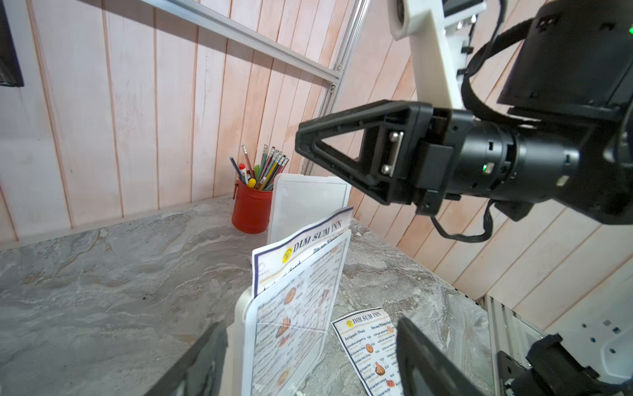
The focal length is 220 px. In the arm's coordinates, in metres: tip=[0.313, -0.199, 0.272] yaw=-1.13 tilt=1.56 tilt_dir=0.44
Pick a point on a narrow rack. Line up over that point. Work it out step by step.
Narrow rack: at (239, 311)
Going straight down, the gripper lands: below the picture
Gap right in the picture ≈ -0.035 m
Gap up in the picture ≈ 0.042 m
Picture right, in the arm's axes = (cos(yaw), sin(yaw)) = (cos(-1.13), sin(-1.13)) = (0.427, -0.904)
Picture up, in the arm's axes = (-sin(yaw), cos(yaw)) = (0.904, 0.427)
Move = gap right × picture right + gap up × picture up = -0.035 × (0.427, -0.904) + 0.042 × (0.904, 0.427) = (0.023, 0.050) m
Goal = tip + move = (0.313, -0.199) + (0.023, 0.050) = (0.336, -0.149) m
Distance to move = √(0.023² + 0.050²) = 0.055 m
Lined up before moving (within 0.02 m)? 0.055 ≥ 0.02, so no
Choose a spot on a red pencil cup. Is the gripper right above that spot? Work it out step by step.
Red pencil cup: at (251, 208)
Going straight down, the gripper lands: below the picture
Gap right in the picture ≈ -0.087 m
Gap up in the picture ≈ 0.381 m
Picture right, in the arm's axes = (cos(yaw), sin(yaw)) = (cos(-1.13), sin(-1.13)) = (0.427, -0.904)
Picture up, in the arm's axes = (-sin(yaw), cos(yaw)) = (0.904, 0.427)
Move = gap right × picture right + gap up × picture up = -0.087 × (0.427, -0.904) + 0.381 × (0.904, 0.427) = (0.307, 0.241) m
Goal = tip + move = (0.313, -0.199) + (0.307, 0.241) = (0.620, 0.042) m
Distance to move = √(0.307² + 0.241²) = 0.390 m
Lined up (within 0.02 m)? 0.390 ≥ 0.02, so no
